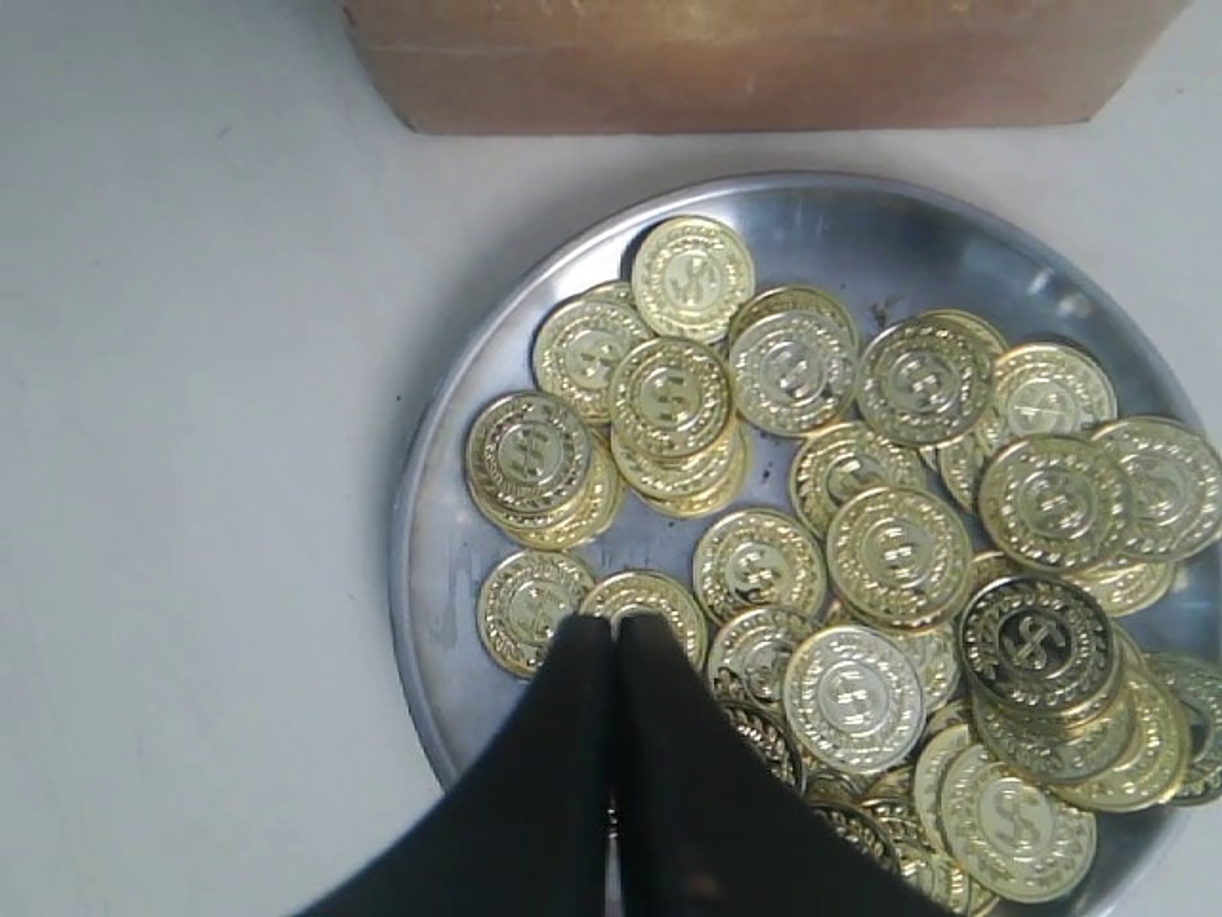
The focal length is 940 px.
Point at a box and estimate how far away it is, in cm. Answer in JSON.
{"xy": [455, 65], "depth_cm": 23.8}
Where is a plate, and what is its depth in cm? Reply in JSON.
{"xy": [898, 249], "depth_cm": 25.2}
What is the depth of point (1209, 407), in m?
0.240
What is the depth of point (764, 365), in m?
0.250
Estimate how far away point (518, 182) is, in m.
0.276
